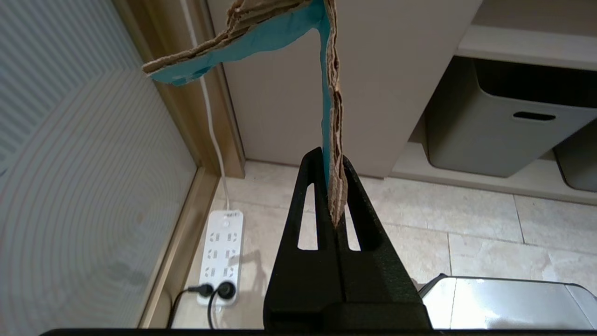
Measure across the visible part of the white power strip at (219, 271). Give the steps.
Real size ≈ 22.1 cm
Opposite edges: (217, 306), (223, 210)
Size in pixels = √((223 − 217)² + (306 − 210)²) = 96 px
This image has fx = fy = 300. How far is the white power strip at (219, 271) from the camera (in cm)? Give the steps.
Depth = focal length × real size ÷ size in pixels = 300 × 22.1 ÷ 96 = 69.1 cm
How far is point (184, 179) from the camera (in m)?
0.67
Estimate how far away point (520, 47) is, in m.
0.49
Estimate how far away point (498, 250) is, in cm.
75.8
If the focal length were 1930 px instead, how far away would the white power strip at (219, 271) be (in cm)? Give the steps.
Depth = focal length × real size ÷ size in pixels = 1930 × 22.1 ÷ 96 = 444.3 cm
